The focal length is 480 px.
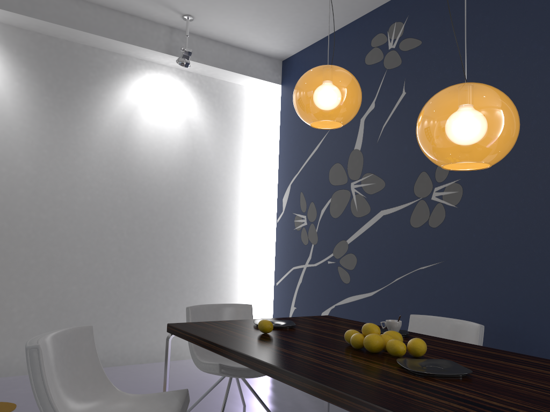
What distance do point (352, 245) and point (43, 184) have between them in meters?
2.97

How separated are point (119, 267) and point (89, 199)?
752 mm

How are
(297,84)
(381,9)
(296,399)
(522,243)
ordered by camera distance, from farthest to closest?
(381,9)
(296,399)
(522,243)
(297,84)

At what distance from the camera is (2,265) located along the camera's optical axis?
14.0 feet

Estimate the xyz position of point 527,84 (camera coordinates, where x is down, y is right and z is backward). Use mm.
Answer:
(-810, 1679, -3171)

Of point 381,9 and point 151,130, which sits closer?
point 381,9

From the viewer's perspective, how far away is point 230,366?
2845mm

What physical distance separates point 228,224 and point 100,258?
147cm

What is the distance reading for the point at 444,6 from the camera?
3.79 m

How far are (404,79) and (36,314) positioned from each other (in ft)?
12.9

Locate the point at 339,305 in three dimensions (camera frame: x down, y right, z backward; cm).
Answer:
(95, 61, -453)

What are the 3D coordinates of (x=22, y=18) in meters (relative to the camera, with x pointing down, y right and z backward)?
(-1.69, -2.27, -4.28)

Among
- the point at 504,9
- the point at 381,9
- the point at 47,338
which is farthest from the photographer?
the point at 381,9

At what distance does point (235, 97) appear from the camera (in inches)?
225

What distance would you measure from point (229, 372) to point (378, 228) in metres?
1.97

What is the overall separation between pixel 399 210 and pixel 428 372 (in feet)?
8.20

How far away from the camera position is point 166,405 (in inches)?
84.5

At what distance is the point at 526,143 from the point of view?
3.14 metres

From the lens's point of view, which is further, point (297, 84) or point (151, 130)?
point (151, 130)

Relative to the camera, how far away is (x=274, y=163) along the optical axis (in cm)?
596

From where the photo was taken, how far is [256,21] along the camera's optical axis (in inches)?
189

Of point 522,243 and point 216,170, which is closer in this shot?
point 522,243

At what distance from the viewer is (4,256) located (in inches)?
168
